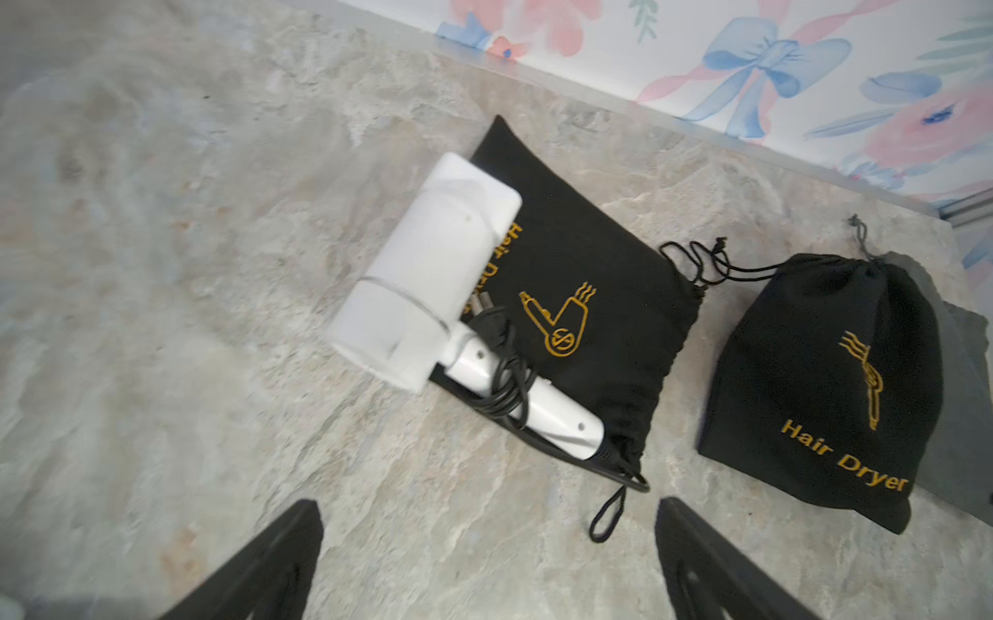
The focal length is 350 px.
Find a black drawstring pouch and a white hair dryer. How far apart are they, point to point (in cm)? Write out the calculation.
Black drawstring pouch: at (825, 388), depth ≈ 28.5 cm
White hair dryer: at (398, 330), depth ≈ 19.1 cm
Offset across the image ≈ 33.0 cm
Depth offset = 28.5 − 19.1 = 9.4 cm
Total distance = √(offset across the image² + depth offset²) = √(33.0² + 9.4²) = 34.3 cm
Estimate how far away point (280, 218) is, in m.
0.253
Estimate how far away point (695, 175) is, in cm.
39.2
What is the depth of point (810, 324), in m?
0.293
